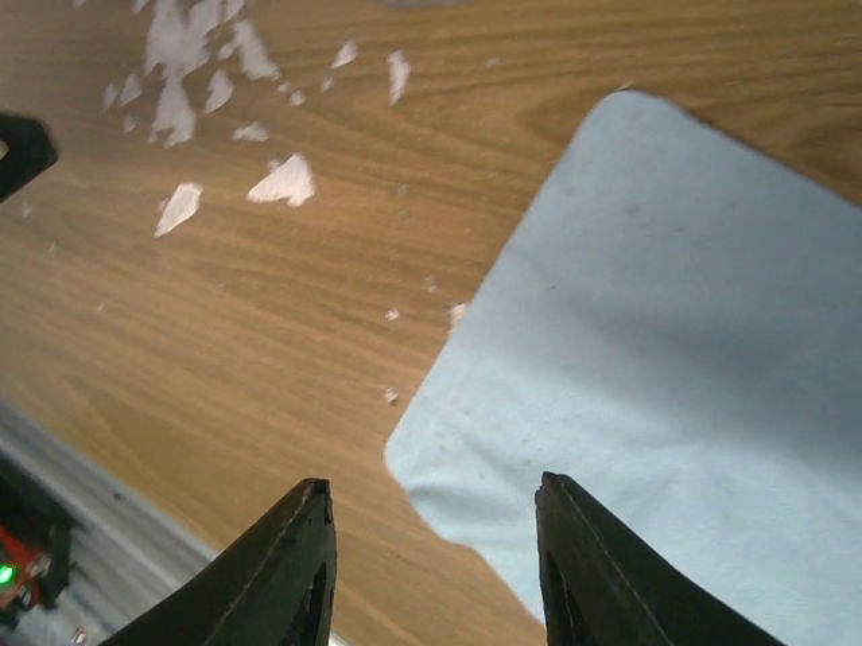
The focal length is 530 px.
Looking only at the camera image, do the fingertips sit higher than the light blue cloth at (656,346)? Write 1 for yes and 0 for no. 0
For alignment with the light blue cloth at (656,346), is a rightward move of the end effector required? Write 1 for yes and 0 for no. 1
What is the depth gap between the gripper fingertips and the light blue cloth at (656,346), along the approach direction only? 1.9 in
